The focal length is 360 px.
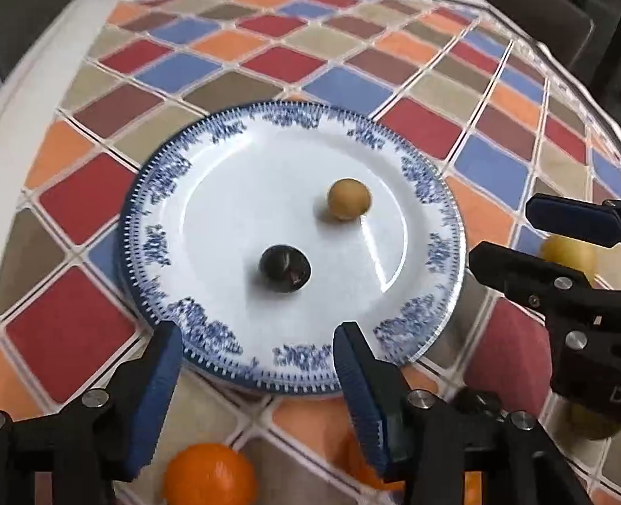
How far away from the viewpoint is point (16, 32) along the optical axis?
437mm

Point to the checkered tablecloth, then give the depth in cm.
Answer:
(309, 73), 32.7 cm

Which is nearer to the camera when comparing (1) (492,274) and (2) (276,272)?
(1) (492,274)

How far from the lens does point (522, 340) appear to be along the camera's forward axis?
20.5 centimetres

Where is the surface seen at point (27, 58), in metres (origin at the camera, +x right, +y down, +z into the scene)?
(-0.379, -0.269, 0.332)

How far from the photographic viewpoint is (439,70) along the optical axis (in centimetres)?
36.9

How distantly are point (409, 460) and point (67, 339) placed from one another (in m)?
0.190

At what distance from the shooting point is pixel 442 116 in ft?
1.034

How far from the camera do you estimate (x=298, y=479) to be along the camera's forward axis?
0.153 meters

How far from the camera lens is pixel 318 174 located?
0.250 metres

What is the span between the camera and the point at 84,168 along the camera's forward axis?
236 mm

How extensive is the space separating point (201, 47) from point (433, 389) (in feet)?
1.282

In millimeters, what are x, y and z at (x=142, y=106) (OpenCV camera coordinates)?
(-147, -131, 280)

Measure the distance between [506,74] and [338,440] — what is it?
48.4 cm

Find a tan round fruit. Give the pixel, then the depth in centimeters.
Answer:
(349, 200), 21.4 centimeters

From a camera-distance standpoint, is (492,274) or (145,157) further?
(145,157)

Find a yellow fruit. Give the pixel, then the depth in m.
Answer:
[568, 253], 0.198 m

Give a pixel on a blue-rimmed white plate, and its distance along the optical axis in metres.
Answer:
(168,215), 0.213 metres

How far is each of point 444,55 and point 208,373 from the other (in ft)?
1.463

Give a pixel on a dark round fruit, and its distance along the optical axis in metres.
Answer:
(284, 268), 0.186 metres

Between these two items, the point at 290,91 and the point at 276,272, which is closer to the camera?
the point at 276,272

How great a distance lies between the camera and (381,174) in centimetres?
25.5
